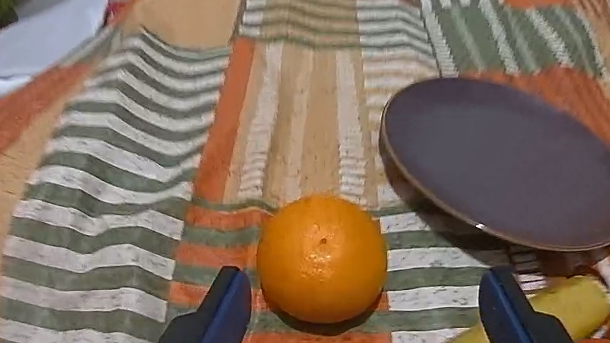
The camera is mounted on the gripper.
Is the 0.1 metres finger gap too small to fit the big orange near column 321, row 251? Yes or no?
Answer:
no
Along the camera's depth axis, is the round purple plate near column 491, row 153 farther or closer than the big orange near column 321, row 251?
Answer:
farther
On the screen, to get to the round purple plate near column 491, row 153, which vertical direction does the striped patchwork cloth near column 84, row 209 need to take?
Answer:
up
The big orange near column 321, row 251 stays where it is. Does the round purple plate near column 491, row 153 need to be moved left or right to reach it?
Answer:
left
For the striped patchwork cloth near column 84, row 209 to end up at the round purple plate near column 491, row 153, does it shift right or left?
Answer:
right
